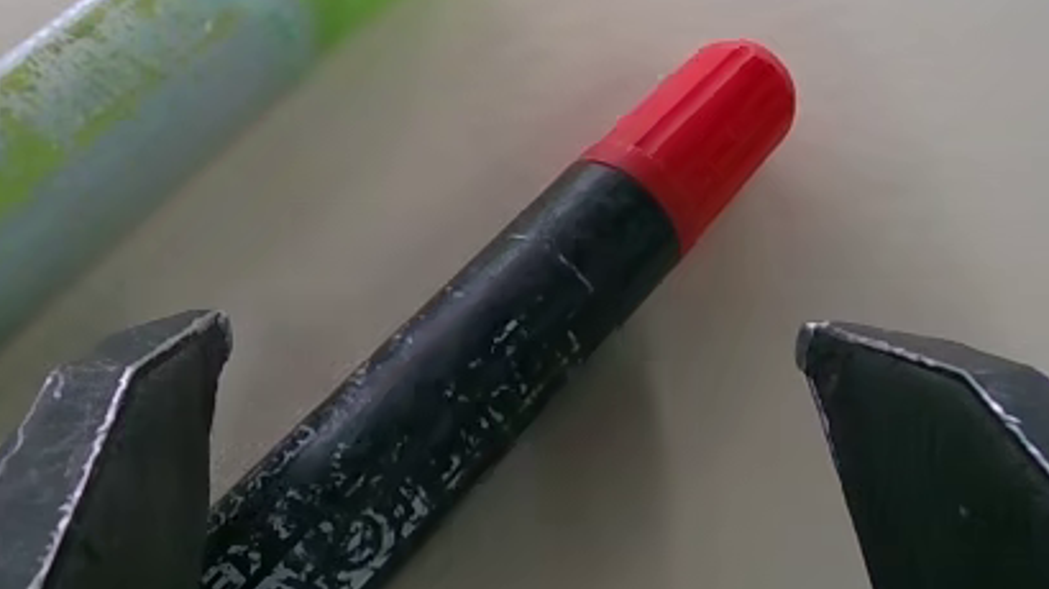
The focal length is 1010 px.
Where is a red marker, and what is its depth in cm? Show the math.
Position in the image: (479, 352)
Endpoints: (395, 335), (512, 442)
Size in the image = sqrt((512 - 395)**2 + (442 - 335)**2) = 159 px
True size ~ 1.7 cm
Distance from the camera = focal length * true size / size in the image = 1010 * 1.7 / 159 = 10.8 cm
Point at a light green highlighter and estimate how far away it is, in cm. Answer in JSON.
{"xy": [70, 149], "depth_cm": 11.6}
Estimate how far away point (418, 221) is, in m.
0.129
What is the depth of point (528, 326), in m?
0.112
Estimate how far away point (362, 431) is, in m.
0.105
